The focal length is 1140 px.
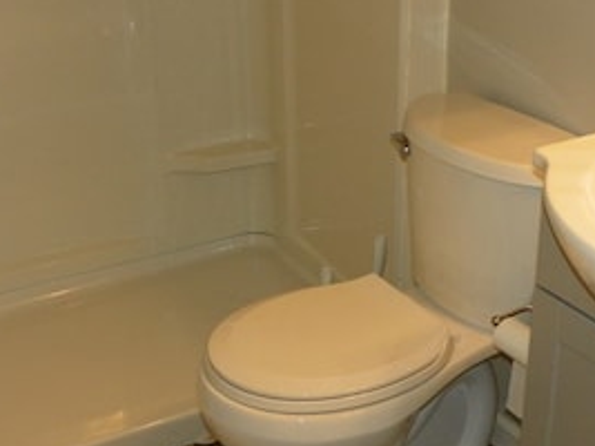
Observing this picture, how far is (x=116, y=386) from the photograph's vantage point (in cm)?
262

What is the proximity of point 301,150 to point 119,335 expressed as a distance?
25.8 inches

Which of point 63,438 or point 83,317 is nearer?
point 63,438

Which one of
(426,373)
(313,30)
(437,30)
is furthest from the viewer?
(313,30)

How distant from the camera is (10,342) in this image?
2842 millimetres

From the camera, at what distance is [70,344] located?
2.82 meters

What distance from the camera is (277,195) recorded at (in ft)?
10.4

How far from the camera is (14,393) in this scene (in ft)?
8.61

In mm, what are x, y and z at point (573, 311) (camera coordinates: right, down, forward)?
(397, 127, 1614)

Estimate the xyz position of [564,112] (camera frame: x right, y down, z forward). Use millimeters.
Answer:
(484, -199, 2034)

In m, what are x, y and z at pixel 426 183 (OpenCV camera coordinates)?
(0.23, -0.07, 2.05)

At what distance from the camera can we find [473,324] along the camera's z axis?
2.06 meters

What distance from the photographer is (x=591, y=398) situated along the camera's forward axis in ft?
5.32

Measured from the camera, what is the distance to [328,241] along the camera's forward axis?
9.50 ft

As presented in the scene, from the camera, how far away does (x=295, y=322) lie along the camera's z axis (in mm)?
2053

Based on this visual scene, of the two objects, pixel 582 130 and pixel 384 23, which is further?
pixel 384 23

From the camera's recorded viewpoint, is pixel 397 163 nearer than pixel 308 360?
No

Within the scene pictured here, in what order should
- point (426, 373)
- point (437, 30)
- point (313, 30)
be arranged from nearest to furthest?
point (426, 373)
point (437, 30)
point (313, 30)

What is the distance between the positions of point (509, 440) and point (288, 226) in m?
0.96

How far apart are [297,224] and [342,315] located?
1001mm

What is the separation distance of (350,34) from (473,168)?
74cm

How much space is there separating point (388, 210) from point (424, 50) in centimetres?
40

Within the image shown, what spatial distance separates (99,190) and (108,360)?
50 cm
